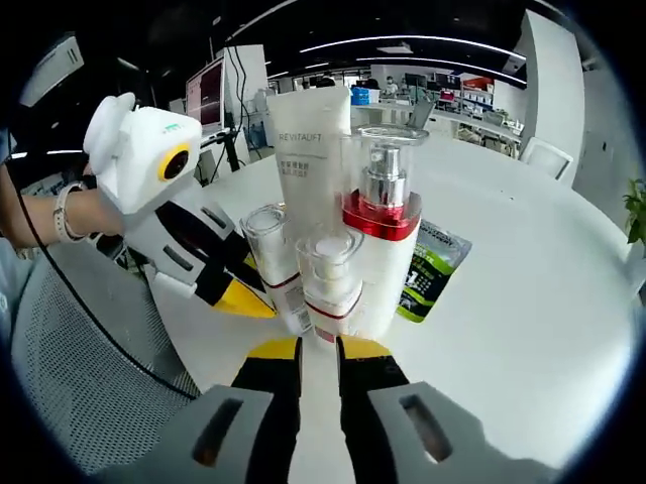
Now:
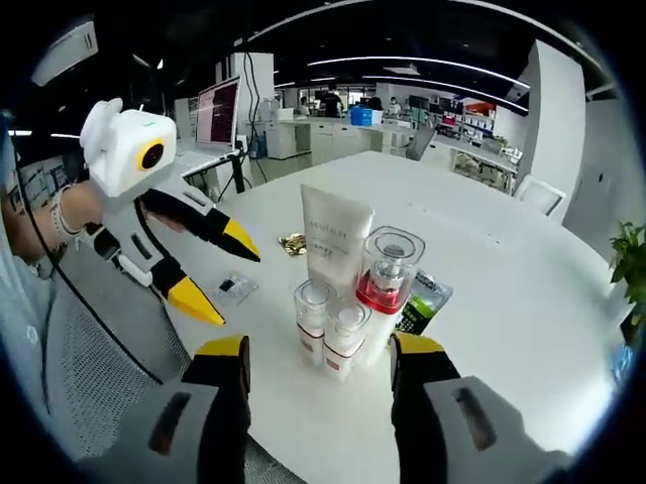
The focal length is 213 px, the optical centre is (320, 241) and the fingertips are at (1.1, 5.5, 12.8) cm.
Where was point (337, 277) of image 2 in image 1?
[318, 200]
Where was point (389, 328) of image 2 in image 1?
[398, 268]
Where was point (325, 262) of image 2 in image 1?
[301, 183]
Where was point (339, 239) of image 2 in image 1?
[314, 143]
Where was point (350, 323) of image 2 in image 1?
[334, 253]
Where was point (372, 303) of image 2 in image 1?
[368, 225]
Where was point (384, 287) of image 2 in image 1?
[381, 200]
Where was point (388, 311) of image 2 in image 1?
[391, 234]
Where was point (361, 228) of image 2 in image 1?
[338, 119]
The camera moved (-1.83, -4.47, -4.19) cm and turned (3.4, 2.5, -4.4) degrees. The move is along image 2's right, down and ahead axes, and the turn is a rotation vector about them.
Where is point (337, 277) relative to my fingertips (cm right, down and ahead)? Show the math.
In image 1: (318, 200)
Lens distortion: small
Corrected for the turn = (318, 200) rotated by (-3.4, -2.5, 4.4) degrees = (311, 213)
Parallax in y = 213 - 277 = -64 px
Pixels from centre = 213 - 241 = -28 px
Depth = (focal length × move down - pixels from centre × move ahead) / parallax = (213 × (-4.47) - (-28) × (-4.19)) / (-64) = (-952.11 - 117.32) / (-64) = -1069.43 / (-64) = 16.7 cm
Right of the camera = (x - centre x) × depth / focal length = (337 - 320) × 16.7 / 213 = 1.3 cm
Down from the camera = (y - centre y) × depth / focal length = (277 - 241) × 16.7 / 213 = 2.8 cm
From the fingertips = (right, down, depth) - fingertips = (1.3, 2.8, 16.7) - (1.1, 5.5, 12.8) = (0.2, -2.7, 3.9) cm
Is that point where the fingertips would close? no
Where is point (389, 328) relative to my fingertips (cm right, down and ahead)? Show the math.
In image 1: (398, 268)
Lens distortion: too large to triangulate
Depth by eye ≈ 15.7 cm
Right of the camera ≈ 5.6 cm
Down from the camera ≈ 7.0 cm
From the fingertips = (right, down, depth) - fingertips = (5.6, 7.0, 15.7) - (1.1, 5.5, 12.8) = (4.5, 1.5, 2.9) cm
Is that point where the fingertips would close? no
